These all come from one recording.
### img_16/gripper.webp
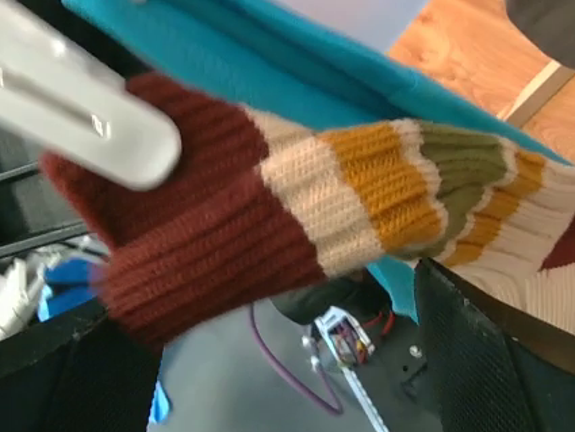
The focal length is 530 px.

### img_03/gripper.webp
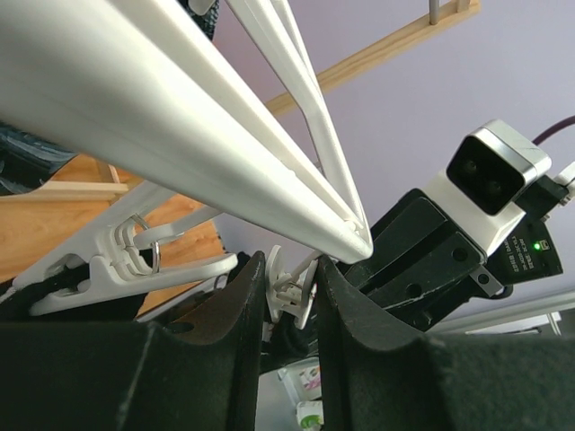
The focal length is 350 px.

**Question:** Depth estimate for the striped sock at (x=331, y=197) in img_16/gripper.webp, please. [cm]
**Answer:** 11.6 centimetres

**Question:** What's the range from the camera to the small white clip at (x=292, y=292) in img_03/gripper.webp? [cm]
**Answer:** 15.2 centimetres

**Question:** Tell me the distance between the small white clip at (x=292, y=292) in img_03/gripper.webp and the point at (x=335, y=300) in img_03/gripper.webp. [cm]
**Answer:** 5.9 centimetres

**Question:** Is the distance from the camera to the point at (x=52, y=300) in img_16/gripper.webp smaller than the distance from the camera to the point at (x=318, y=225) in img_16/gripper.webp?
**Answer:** no

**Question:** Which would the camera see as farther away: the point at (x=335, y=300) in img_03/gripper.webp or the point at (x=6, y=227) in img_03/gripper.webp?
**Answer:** the point at (x=6, y=227) in img_03/gripper.webp

